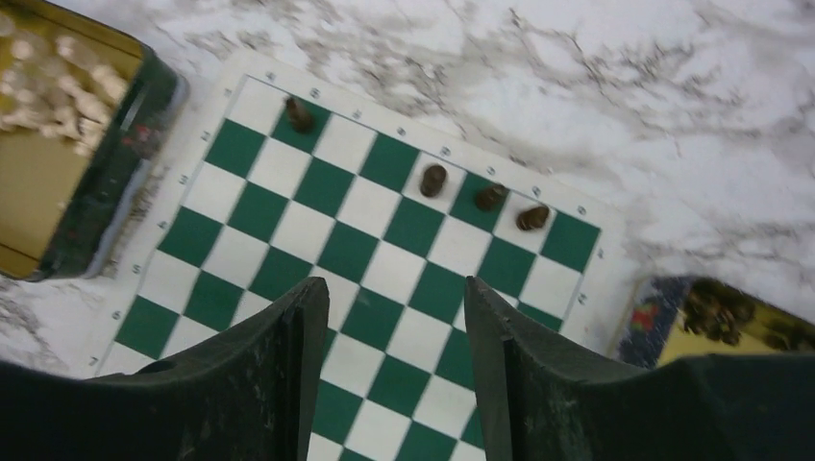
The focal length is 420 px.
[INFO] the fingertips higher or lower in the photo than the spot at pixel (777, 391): Higher.
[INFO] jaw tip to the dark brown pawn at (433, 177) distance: 14.2 cm.
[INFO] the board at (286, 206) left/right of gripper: Left.
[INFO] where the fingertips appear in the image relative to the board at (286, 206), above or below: Below.
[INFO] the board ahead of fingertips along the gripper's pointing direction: 13.6 cm.
